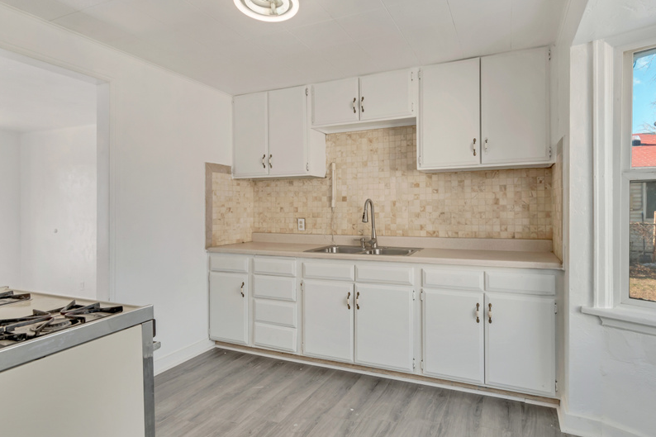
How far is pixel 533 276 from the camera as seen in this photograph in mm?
2204

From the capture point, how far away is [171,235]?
298 centimetres

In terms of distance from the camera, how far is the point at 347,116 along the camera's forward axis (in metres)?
3.00

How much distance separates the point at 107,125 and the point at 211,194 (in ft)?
3.29

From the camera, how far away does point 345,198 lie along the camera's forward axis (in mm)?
3392

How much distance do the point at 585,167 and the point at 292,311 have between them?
218 cm

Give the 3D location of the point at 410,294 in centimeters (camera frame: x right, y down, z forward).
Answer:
(56, 51, 255)

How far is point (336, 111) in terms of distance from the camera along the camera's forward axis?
3.05m

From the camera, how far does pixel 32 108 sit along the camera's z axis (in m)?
4.06

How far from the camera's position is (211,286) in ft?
10.9

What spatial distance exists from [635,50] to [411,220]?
70.4 inches

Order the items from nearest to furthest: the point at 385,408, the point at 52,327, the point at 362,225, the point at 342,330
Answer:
the point at 52,327, the point at 385,408, the point at 342,330, the point at 362,225

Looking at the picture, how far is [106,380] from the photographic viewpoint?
1.13m

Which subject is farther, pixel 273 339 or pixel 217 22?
pixel 273 339

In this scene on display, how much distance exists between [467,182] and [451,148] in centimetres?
39

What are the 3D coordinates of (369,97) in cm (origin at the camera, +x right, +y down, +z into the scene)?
(33, -95, 290)

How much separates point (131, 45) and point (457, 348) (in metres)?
2.87

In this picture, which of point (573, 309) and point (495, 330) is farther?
point (495, 330)

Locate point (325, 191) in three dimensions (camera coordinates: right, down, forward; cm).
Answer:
(-1, -26, 348)

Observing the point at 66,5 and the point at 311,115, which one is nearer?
the point at 66,5

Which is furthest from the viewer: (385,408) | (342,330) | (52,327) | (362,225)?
(362,225)

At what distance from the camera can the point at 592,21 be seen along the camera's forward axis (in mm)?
1638

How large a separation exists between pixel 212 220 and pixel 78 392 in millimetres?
2363
